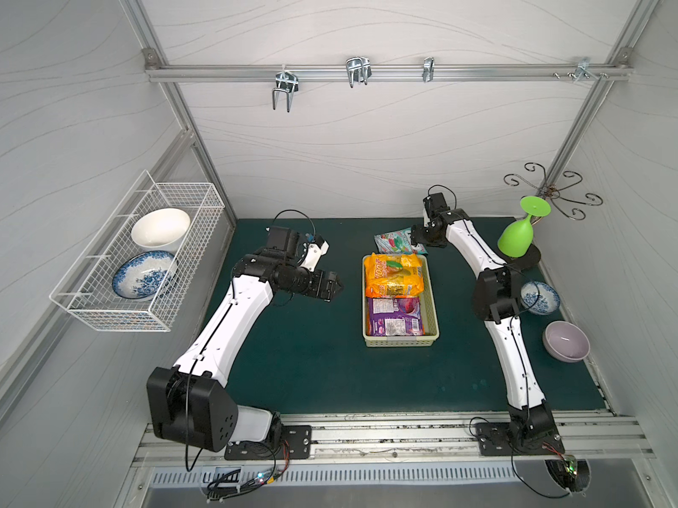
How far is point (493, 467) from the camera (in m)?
0.722
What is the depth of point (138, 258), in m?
0.652
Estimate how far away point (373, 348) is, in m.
0.889
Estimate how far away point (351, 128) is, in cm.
96.7
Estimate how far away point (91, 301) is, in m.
0.590
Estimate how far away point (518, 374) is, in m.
0.679
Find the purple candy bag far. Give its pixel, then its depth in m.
(387, 316), 0.894 m
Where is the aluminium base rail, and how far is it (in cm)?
(373, 436), 76.4 cm
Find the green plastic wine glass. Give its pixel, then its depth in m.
(514, 241), 0.890 m
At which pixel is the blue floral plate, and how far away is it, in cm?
(142, 276), 66.1 cm
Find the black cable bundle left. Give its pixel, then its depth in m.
(222, 488), 0.694 m
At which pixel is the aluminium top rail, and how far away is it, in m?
(154, 71), 0.786 m
